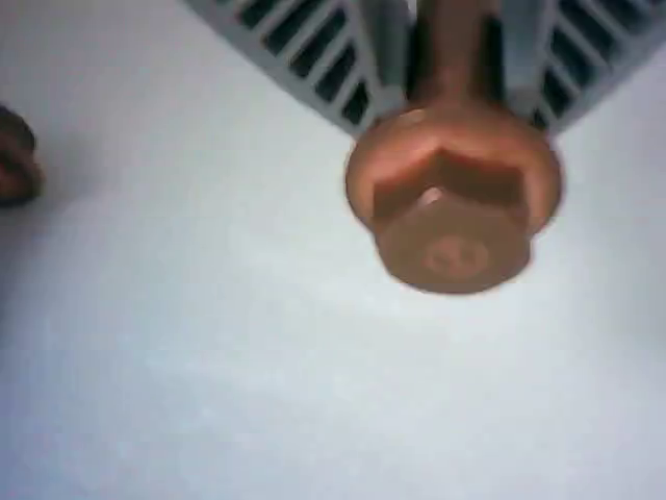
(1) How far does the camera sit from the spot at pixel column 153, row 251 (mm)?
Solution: 164mm
